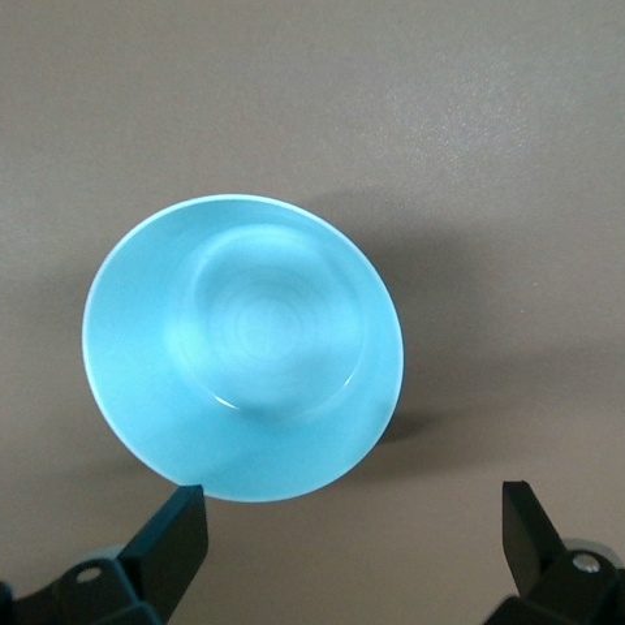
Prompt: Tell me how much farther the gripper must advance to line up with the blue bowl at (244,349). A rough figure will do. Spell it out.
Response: three inches

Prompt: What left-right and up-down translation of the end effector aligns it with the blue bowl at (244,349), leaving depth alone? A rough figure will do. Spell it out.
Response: left by two inches; up by one inch

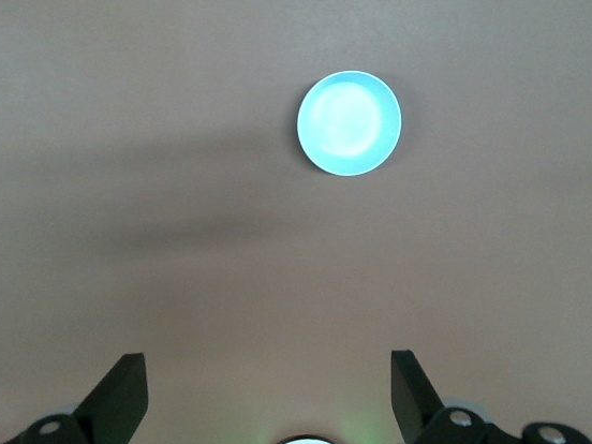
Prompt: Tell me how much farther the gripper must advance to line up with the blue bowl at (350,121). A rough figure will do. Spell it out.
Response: fourteen inches

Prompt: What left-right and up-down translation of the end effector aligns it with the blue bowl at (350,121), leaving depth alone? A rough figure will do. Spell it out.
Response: right by three inches; up by five inches

